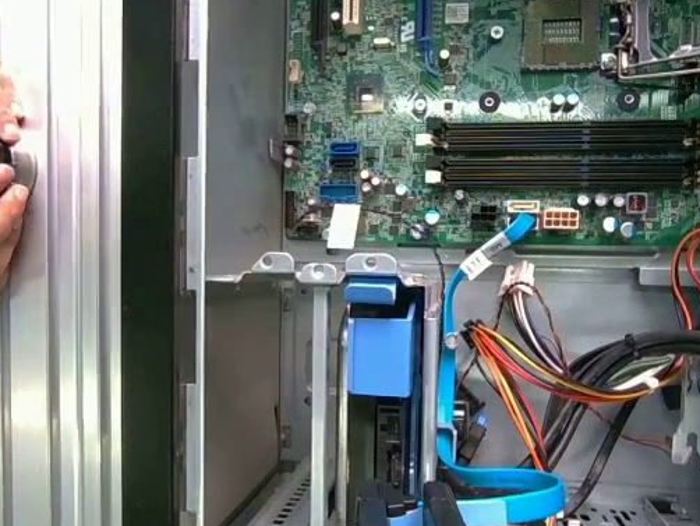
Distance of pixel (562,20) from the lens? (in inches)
Approx. 12.0 inches
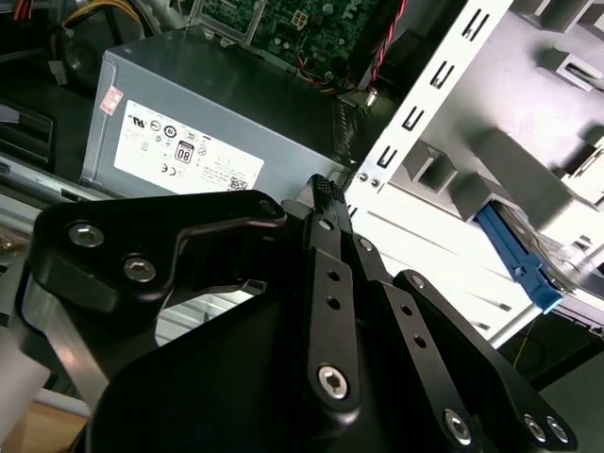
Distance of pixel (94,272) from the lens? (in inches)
Approx. 2.6 inches
